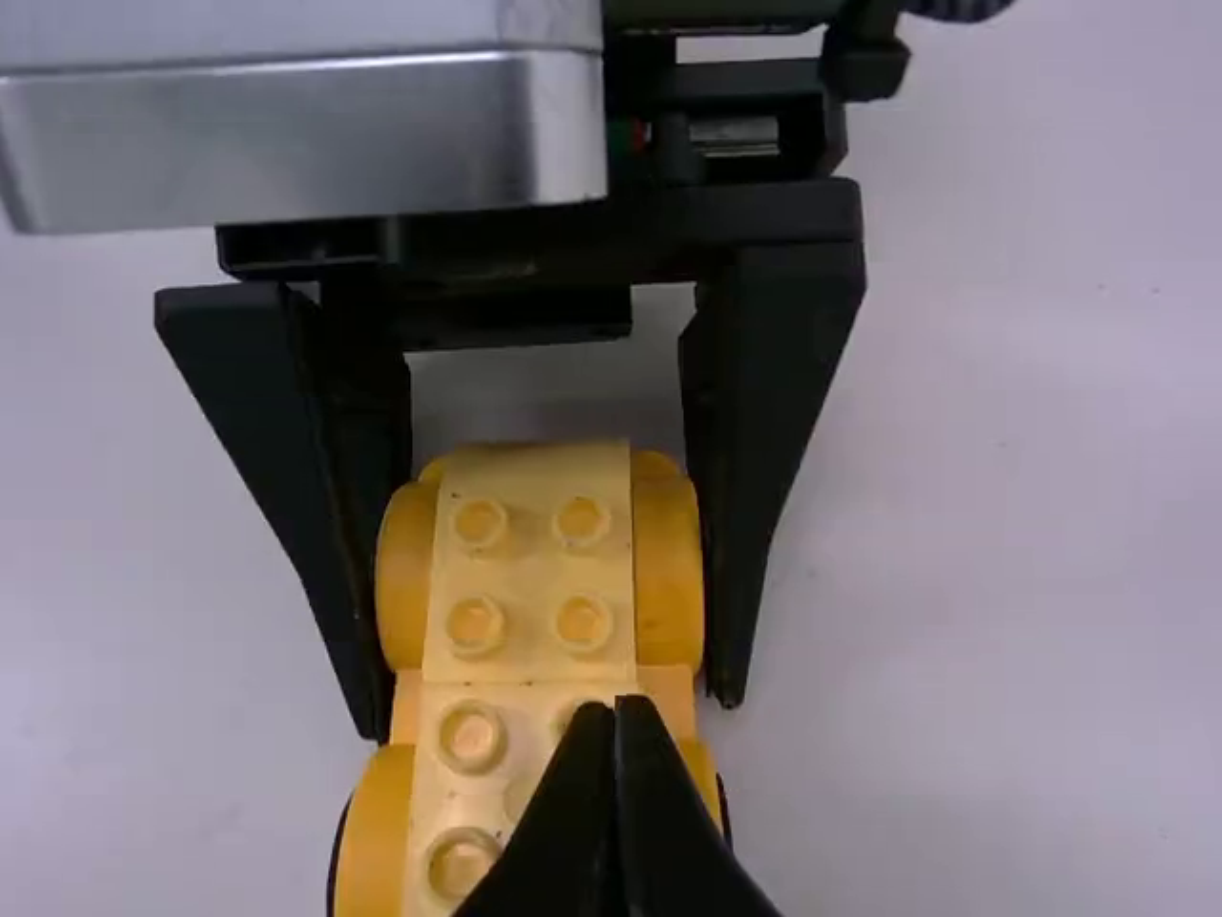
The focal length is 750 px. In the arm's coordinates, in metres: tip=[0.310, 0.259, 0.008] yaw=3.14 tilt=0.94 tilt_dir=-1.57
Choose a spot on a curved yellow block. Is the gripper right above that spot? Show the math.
Curved yellow block: pixel (371, 874)
Going straight down, the gripper lands at: (621, 779)
Gap right in the image ~ -0.034 m
Gap up in the image ~ -0.015 m
Image right, in the arm's axes = (cos(yaw), sin(yaw)) = (cos(3.14), sin(3.14)) = (-1.000, 0.002)
Image up, in the arm's axes = (-sin(yaw), cos(yaw)) = (-0.002, -1.000)
Move = gap right * image right + gap up * image up = -0.034 * (-1.000, 0.002) + (-0.015) * (-0.002, -1.000) = (0.034, 0.015) m
Goal = tip + move = (0.310, 0.259) + (0.034, 0.015) = (0.344, 0.274) m
Length of the move = sqrt(0.034**2 + 0.015**2) = 0.037 m
Lined up (within 0.02 m)? 0.037 >= 0.02, so no
